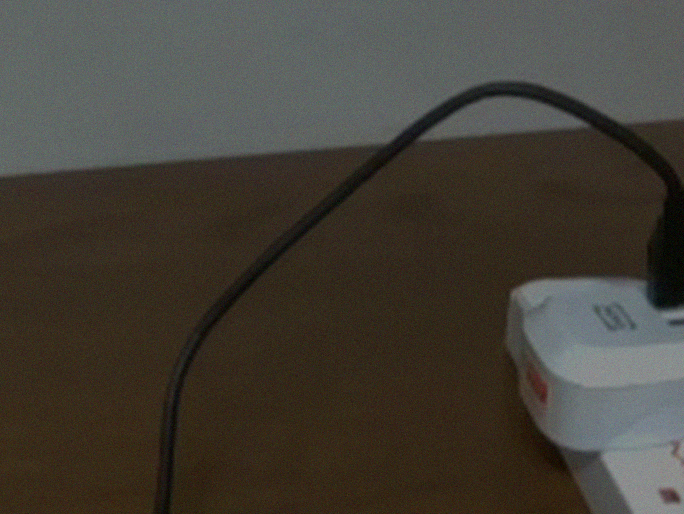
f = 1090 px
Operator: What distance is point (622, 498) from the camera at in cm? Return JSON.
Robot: {"answer_cm": 33.2}
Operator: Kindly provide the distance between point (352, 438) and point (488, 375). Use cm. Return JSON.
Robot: {"answer_cm": 6.4}
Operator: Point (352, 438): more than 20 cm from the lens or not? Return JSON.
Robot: {"answer": true}
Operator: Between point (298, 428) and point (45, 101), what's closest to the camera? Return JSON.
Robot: {"answer": "point (298, 428)"}
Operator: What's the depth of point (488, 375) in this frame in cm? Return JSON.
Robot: {"answer_cm": 42.5}
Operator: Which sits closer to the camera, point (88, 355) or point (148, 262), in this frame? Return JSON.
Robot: {"answer": "point (88, 355)"}
